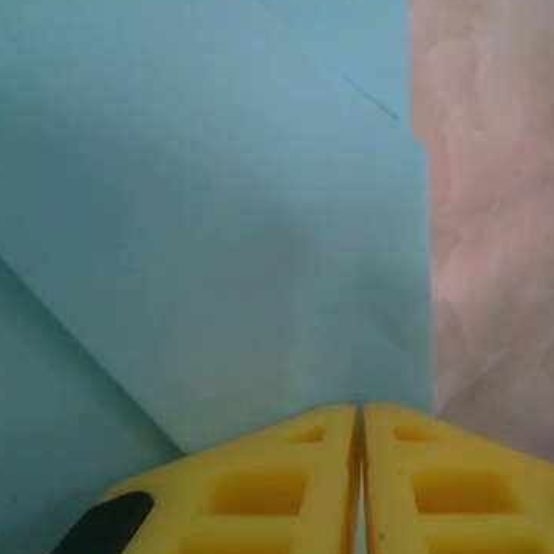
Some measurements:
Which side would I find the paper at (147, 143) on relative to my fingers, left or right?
left
